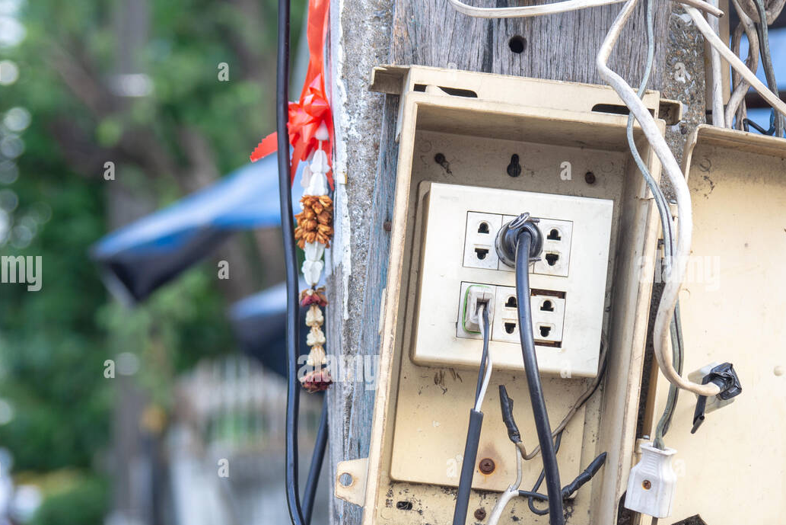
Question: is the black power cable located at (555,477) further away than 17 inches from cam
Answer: Yes.

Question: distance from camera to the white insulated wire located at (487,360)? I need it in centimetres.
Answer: It's roughly 93.8 centimetres from the lens.

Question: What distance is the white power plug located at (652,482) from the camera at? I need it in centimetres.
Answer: That's 91.1 centimetres.

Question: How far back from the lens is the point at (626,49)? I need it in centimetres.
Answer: It's 99.5 centimetres away.

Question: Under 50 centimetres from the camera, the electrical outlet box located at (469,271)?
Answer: No.

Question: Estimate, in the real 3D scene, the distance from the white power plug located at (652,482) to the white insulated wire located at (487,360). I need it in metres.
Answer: ~0.131 metres

